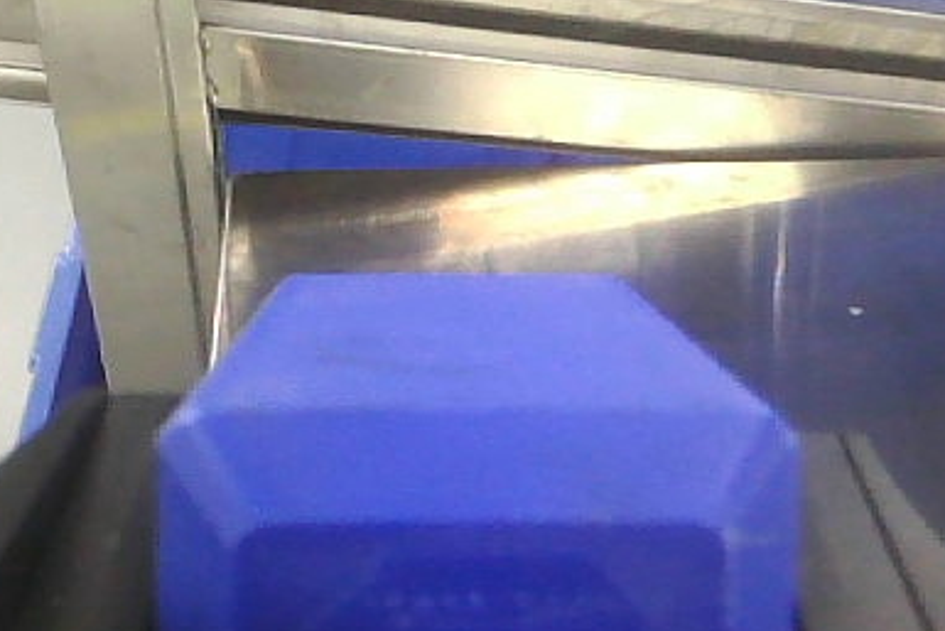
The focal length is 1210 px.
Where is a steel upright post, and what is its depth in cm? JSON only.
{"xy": [119, 72], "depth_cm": 49.6}
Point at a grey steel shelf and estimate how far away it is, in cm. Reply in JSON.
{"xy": [671, 72], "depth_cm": 56.7}
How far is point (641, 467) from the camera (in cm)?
7.6
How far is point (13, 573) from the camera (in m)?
0.082
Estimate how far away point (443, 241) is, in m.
0.530
